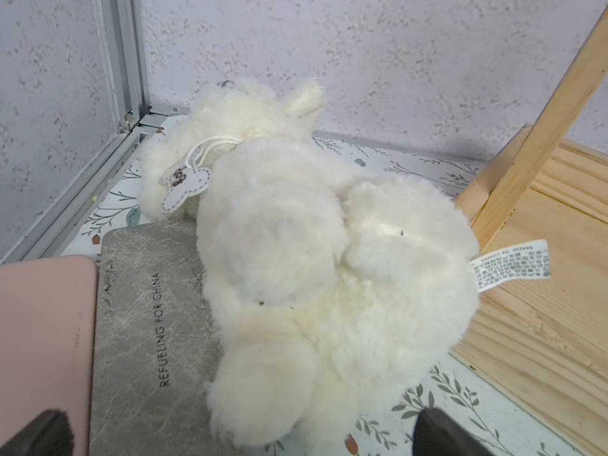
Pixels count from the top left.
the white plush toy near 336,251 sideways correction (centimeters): right: 3
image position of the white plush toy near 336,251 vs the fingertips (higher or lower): higher
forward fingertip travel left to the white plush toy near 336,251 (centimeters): 6
